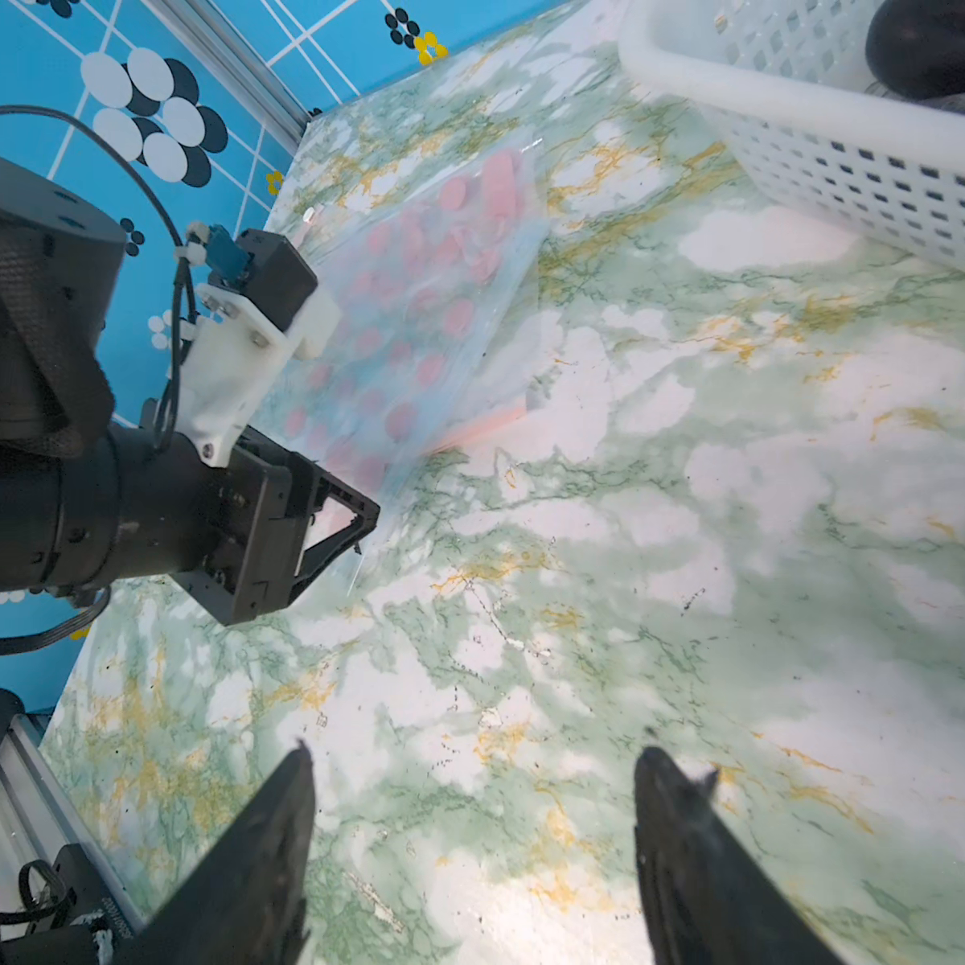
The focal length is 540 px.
left or right to line up w/ the dark eggplant at (946, 48)? Answer in a sentence.
=> The answer is right.
Advance the TCP 400 mm along its approach direction: would it remain short of the dark eggplant at (946, 48)? (Y/N)
=> N
